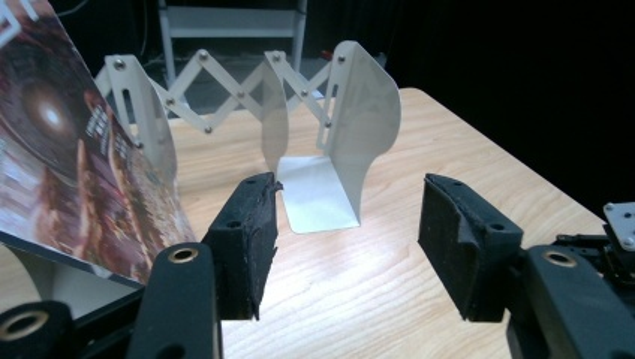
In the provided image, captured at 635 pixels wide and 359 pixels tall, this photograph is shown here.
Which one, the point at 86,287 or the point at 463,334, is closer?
the point at 86,287

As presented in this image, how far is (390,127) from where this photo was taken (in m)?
0.318

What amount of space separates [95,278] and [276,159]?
0.681 feet

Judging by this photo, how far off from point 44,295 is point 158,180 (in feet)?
0.463

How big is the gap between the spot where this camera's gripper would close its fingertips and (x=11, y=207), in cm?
16.7

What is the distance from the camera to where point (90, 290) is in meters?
0.283

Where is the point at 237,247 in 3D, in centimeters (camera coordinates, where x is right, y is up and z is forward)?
(-1.8, -1.5, 7.2)

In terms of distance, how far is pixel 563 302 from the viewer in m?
0.053

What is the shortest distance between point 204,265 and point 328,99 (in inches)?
14.82

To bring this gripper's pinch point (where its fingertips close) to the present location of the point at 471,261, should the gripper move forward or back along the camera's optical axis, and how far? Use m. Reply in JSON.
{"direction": "back", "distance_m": 0.041}

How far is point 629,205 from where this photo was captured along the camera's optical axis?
0.301 meters

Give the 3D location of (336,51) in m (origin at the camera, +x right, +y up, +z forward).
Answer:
(0.021, 0.149, 0.375)

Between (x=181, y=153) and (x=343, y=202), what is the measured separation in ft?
0.741

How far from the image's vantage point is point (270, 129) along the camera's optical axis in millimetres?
376

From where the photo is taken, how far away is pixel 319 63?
2.409 m

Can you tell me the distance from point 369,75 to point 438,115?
346mm

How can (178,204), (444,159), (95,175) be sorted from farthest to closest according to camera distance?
(444,159)
(178,204)
(95,175)

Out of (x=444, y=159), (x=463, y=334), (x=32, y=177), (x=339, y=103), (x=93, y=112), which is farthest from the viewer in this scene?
(x=444, y=159)

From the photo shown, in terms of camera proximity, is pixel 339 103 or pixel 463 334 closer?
pixel 463 334

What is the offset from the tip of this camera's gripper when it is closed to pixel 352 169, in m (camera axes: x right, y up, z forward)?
(0.034, 0.020, 0.293)

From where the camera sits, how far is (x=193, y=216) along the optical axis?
364 millimetres

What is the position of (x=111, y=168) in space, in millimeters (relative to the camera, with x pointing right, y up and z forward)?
(-175, 10, 275)

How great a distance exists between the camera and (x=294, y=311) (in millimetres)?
303

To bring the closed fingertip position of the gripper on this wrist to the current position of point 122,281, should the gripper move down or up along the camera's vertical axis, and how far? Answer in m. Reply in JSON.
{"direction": "down", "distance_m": 0.057}

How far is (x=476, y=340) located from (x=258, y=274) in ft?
1.036

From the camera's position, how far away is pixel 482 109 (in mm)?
1193
